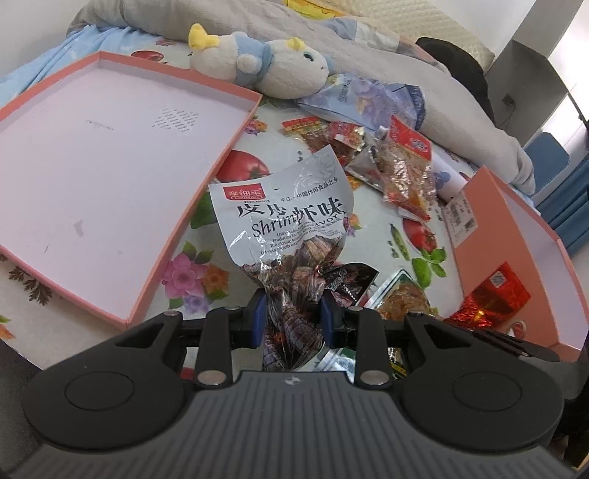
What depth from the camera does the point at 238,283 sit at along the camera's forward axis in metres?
0.214

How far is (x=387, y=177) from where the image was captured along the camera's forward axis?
37.5 cm

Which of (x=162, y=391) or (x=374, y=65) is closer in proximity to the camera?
(x=162, y=391)

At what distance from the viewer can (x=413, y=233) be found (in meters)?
0.359

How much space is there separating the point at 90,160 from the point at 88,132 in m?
0.054

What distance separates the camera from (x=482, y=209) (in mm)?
338

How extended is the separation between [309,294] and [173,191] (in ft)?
0.562

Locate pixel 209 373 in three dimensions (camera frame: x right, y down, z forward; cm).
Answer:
(-2.2, 3.6, 6.1)

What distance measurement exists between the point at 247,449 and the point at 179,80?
44.4cm

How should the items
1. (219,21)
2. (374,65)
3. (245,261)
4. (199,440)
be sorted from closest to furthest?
(199,440) < (245,261) < (219,21) < (374,65)

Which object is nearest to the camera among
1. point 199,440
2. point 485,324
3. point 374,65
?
point 199,440

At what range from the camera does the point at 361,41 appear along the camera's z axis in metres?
0.822

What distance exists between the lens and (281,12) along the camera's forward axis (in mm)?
576

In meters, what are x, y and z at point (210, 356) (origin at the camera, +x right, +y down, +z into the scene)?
(-0.023, 0.034, 0.068)

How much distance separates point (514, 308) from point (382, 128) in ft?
1.177

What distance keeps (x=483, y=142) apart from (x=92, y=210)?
2.998ft

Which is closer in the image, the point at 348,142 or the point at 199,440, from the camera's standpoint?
the point at 199,440

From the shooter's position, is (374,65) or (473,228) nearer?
(473,228)

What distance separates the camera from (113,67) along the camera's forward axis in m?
0.321

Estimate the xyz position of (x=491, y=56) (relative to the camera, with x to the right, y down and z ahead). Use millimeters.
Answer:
(1501, -1331, 1375)

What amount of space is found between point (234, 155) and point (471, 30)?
221.5cm

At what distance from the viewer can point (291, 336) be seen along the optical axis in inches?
5.42

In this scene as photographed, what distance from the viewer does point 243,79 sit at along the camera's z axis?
36.4 cm
